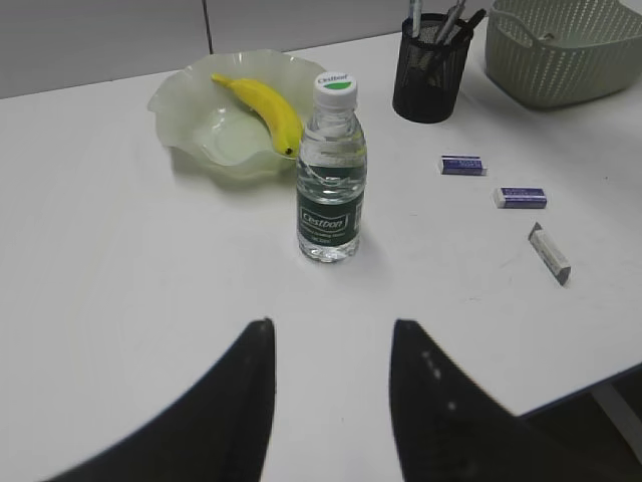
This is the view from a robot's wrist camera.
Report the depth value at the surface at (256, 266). 0.447 m
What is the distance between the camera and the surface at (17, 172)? 0.526 m
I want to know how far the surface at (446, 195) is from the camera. 0.518 m
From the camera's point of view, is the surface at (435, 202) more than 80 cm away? no
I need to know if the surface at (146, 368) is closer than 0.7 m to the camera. yes
